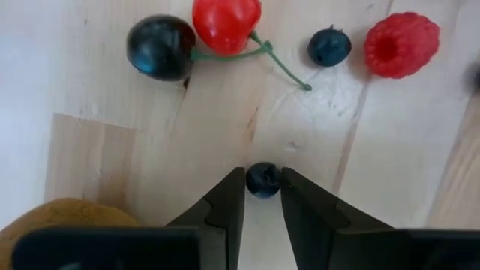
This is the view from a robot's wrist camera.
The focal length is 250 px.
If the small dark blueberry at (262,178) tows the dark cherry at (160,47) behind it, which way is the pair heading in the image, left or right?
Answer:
right
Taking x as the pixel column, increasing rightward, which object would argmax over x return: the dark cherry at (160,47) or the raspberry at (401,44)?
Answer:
the raspberry
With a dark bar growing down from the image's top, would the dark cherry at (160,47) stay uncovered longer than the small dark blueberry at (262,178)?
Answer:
no
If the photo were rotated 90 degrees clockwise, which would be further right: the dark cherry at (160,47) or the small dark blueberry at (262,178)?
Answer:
the dark cherry
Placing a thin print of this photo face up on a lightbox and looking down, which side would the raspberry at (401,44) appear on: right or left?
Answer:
right
